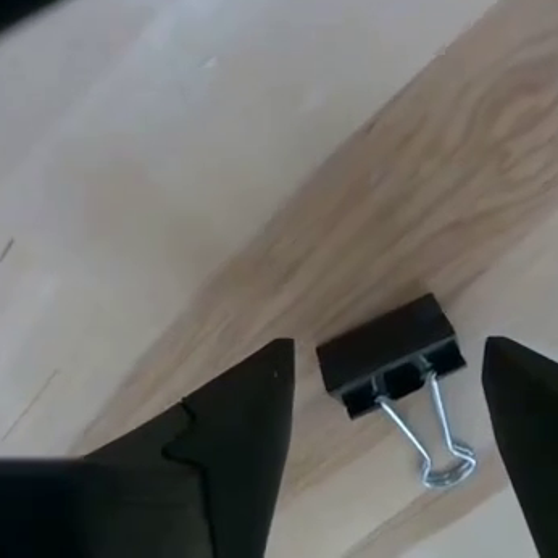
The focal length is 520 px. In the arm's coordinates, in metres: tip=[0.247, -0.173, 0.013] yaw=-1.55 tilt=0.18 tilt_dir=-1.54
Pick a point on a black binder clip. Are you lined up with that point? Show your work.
Black binder clip: pixel (392, 365)
Spot straight below the gripper: (376, 331)
Offset right in the picture ~ 0.003 m
Offset up in the picture ~ -0.006 m
Picture right, in the arm's axes = (cos(yaw), sin(yaw)) = (cos(-1.55), sin(-1.55)) = (0.021, -1.000)
Picture up, in the arm's axes = (-sin(yaw), cos(yaw)) = (1.000, 0.021)
Move = offset right * picture right + offset up * picture up = 0.003 * (0.021, -1.000) + (-0.006) * (1.000, 0.021) = (-0.006, -0.003) m
Target = tip + move = (0.247, -0.173) + (-0.006, -0.003) = (0.241, -0.176) m
Distance to move = sqrt((-0.006)**2 + (-0.003)**2) = 0.007 m
Lined up (within 0.02 m)? 0.007 < 0.02, so yes
